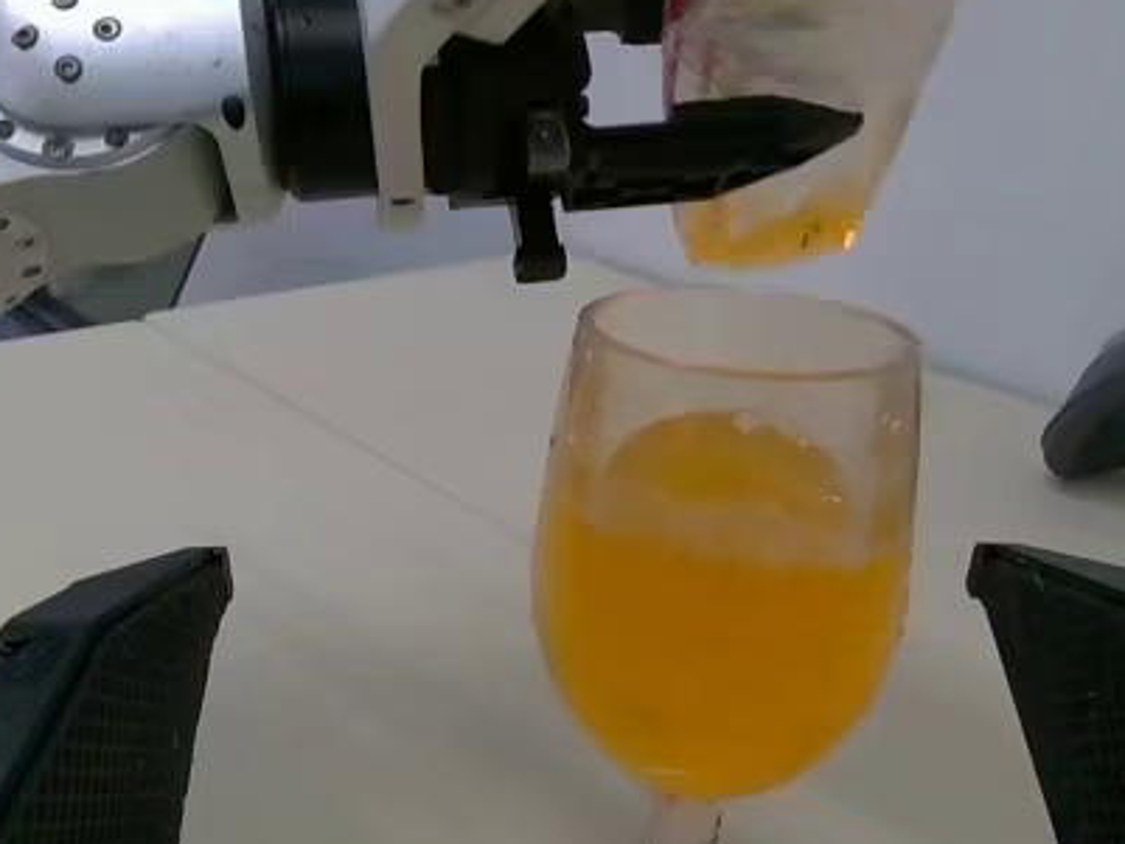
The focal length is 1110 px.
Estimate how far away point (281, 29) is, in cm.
23.6
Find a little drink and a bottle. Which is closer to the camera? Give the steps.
Little drink: at (772, 234), depth ≈ 28.4 cm
Bottle: at (829, 4), depth ≈ 22.6 cm
Compare the depths: 22.6 < 28.4
Closer: bottle
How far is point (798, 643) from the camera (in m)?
0.178
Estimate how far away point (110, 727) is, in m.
0.074
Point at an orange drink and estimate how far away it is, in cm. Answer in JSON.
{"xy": [728, 621], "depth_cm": 17.7}
